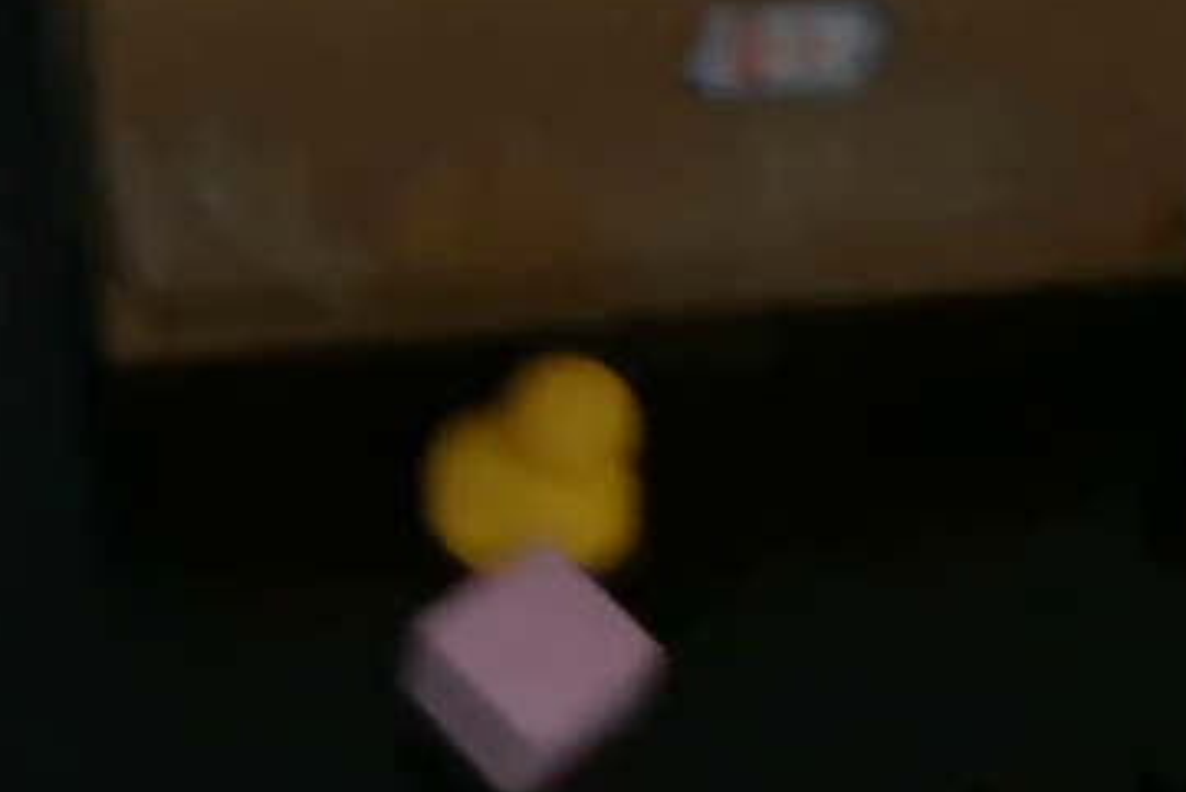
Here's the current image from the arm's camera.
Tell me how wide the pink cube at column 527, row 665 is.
4.7 cm.
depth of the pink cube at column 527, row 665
41.9 cm.
